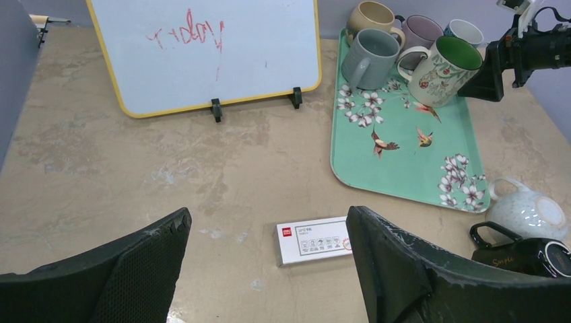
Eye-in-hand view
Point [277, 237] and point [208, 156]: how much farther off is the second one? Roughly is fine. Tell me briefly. The extra depth of point [208, 156] over point [277, 237] is 0.07 meters.
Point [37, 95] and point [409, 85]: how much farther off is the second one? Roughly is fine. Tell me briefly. The extra depth of point [409, 85] over point [37, 95] is 0.17 meters.
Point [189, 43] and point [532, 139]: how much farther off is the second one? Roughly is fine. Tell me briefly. The extra depth of point [532, 139] over point [189, 43] is 0.20 meters.
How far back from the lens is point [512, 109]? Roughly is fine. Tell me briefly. Relative to the camera, point [512, 109] sits at a depth of 0.69 meters.
